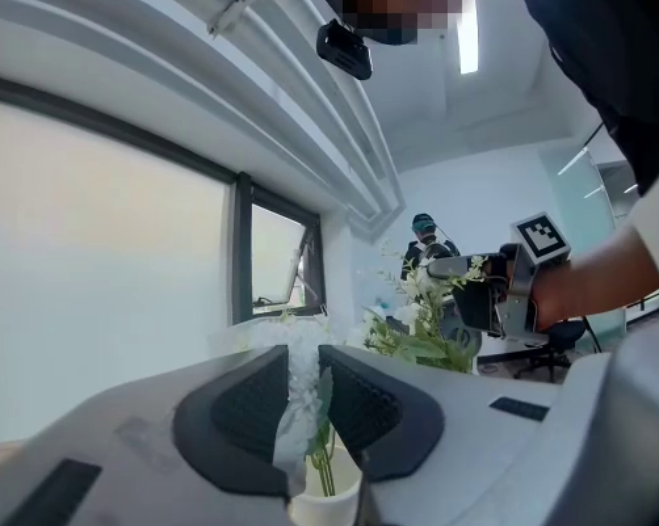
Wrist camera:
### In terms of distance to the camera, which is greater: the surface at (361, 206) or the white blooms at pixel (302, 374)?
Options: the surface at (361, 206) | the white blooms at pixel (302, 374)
the surface at (361, 206)

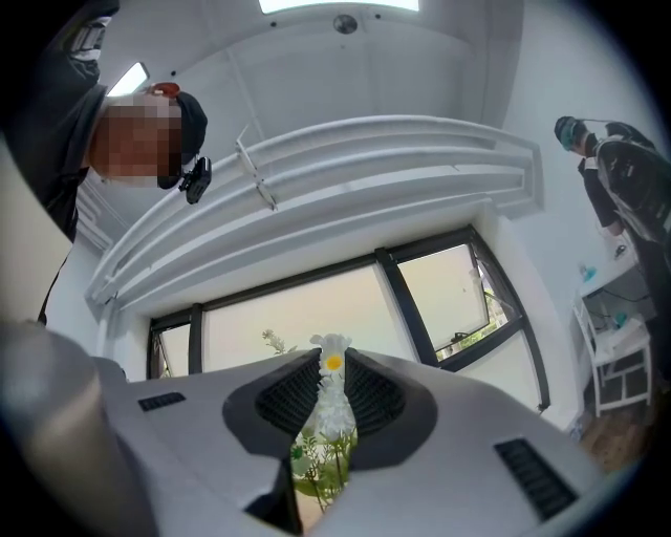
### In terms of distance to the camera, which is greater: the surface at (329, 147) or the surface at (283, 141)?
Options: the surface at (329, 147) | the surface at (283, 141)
the surface at (329, 147)

